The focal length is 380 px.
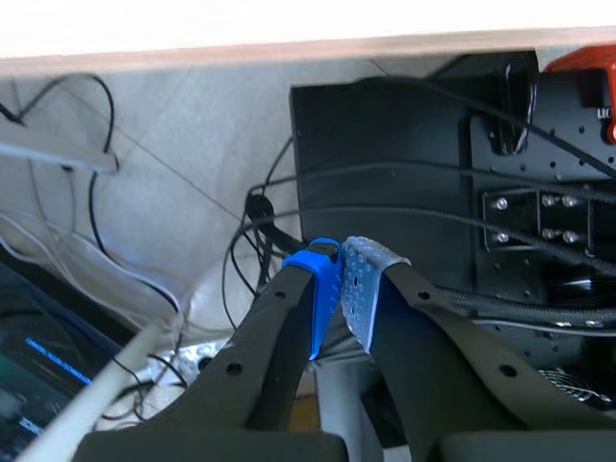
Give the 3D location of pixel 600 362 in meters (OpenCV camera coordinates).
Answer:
(0.293, 0.125, 0.379)

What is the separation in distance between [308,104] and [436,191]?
14.1cm

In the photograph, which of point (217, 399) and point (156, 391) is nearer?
point (217, 399)

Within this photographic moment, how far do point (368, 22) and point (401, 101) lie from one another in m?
0.249

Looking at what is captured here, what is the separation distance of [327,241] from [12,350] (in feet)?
2.306

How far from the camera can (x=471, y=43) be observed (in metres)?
0.121

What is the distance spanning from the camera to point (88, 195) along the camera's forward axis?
0.791 metres

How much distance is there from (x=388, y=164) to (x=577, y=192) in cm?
15.6

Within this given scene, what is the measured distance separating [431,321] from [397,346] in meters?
0.018

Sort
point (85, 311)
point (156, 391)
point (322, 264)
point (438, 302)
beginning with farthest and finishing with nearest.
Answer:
1. point (156, 391)
2. point (85, 311)
3. point (322, 264)
4. point (438, 302)

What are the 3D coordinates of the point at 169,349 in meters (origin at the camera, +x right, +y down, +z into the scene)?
(-0.308, 0.243, 0.823)

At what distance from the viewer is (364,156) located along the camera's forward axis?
1.115 ft

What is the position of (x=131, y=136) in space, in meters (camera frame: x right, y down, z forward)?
(-0.376, -0.215, 0.786)

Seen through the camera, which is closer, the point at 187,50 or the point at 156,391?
the point at 187,50

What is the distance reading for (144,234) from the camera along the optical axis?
0.813 metres

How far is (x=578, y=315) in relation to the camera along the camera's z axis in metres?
0.310

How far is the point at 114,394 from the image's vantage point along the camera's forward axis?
21.54 inches

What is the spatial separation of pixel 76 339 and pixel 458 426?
803mm

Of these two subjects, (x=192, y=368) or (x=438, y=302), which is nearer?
(x=438, y=302)

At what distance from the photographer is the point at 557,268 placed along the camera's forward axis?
0.357 metres

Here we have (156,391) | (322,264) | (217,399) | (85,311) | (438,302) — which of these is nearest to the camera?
(217,399)

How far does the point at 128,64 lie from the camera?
111mm

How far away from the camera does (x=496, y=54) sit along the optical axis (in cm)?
35.1
